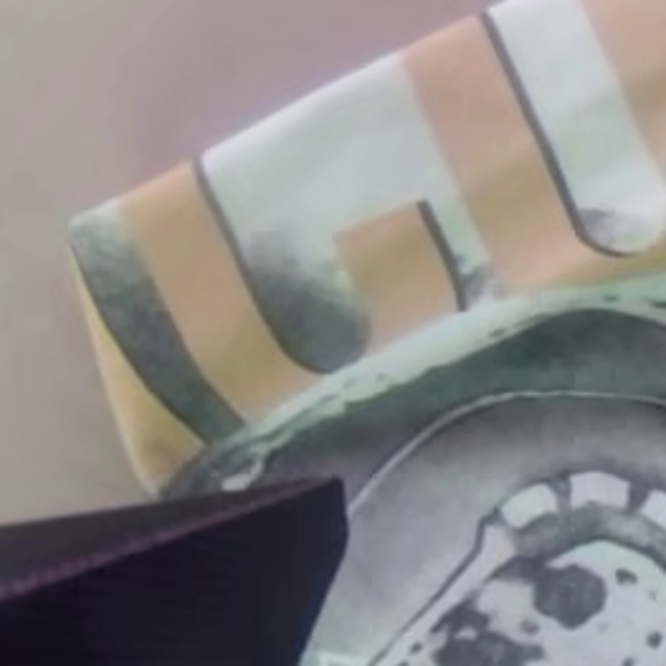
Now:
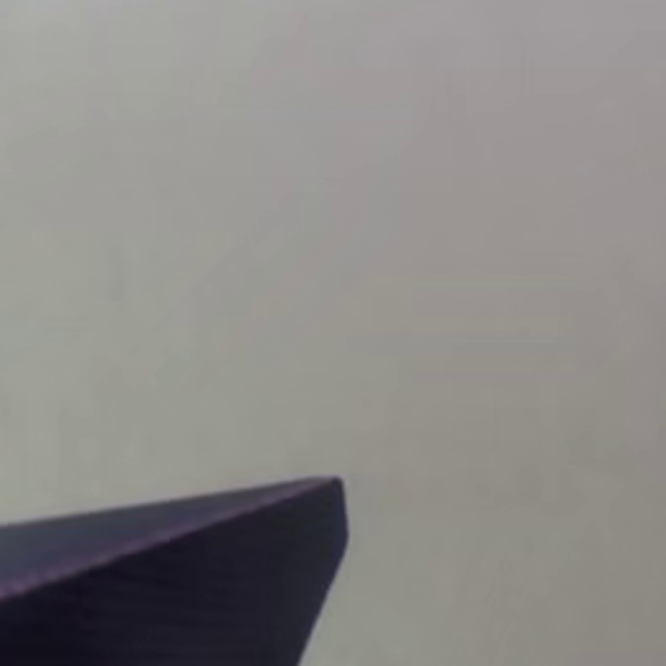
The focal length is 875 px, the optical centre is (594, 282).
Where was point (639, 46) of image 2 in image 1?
hidden
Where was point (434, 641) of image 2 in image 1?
out of view
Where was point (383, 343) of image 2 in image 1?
out of view
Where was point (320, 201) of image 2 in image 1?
out of view
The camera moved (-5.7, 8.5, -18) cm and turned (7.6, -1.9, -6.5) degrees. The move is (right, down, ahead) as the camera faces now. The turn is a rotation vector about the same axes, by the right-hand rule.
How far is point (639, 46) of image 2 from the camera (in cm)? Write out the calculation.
Same point in image 1: hidden, so can't triangulate
Depth ≈ 37.8 cm
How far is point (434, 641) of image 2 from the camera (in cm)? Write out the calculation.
Same point in image 1: out of view, so can't triangulate
Depth ≈ 29.3 cm
